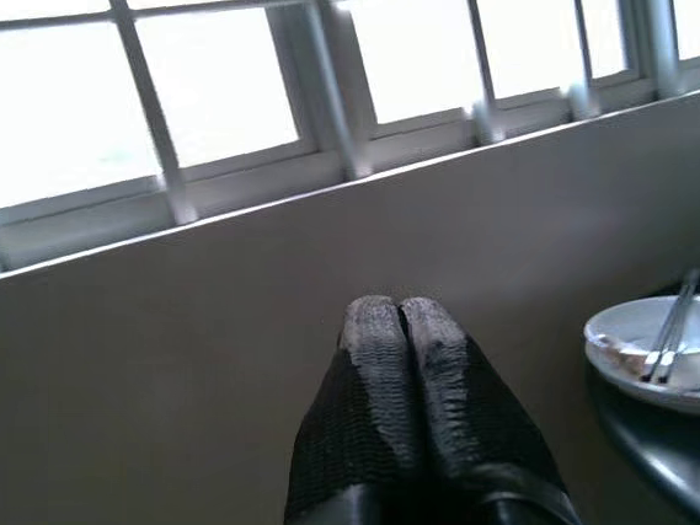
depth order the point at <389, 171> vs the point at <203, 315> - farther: point at <389, 171>
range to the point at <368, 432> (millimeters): 60
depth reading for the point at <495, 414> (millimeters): 62
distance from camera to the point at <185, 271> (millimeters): 423
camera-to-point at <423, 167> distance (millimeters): 513
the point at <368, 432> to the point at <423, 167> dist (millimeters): 474
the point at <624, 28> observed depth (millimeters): 756
